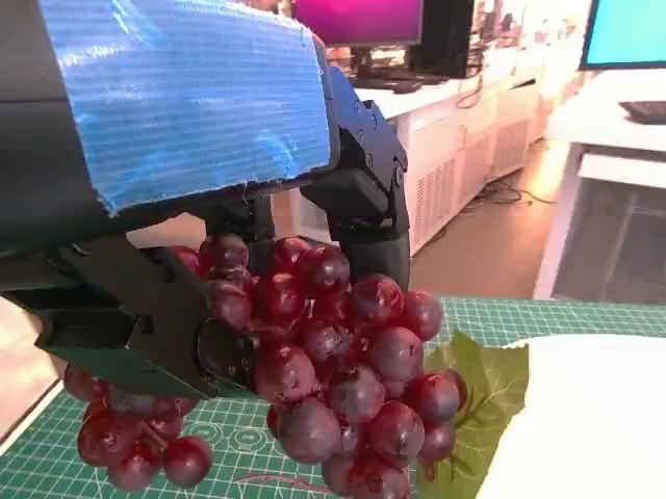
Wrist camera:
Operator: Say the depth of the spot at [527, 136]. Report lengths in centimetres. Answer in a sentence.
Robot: Seen from the camera, the spot at [527, 136] lies at a depth of 318.9 centimetres.
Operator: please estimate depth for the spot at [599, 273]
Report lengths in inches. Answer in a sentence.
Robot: From where the picture was taken, the spot at [599, 273] is about 57.9 inches away.
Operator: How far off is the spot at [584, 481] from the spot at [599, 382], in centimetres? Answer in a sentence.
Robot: The distance from the spot at [599, 382] to the spot at [584, 481] is 6.2 centimetres.
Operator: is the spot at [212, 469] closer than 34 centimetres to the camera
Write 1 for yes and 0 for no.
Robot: 1
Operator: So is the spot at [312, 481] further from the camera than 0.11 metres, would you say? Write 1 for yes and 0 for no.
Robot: 1
